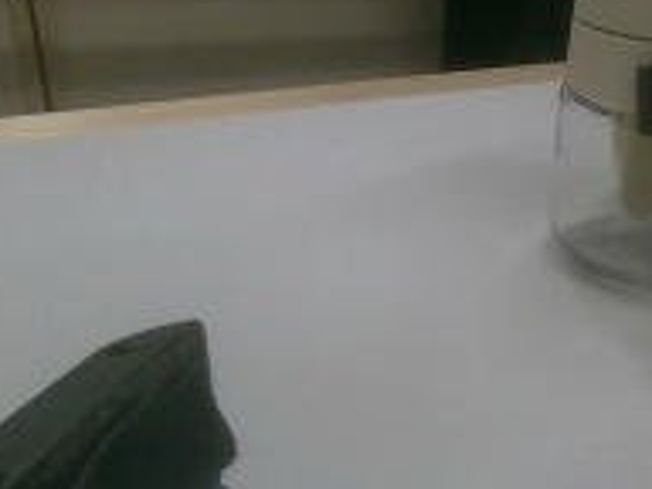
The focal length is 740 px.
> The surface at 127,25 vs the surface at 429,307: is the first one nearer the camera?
No.
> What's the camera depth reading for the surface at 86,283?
About 11.2 inches.
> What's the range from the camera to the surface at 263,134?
About 16.5 inches.
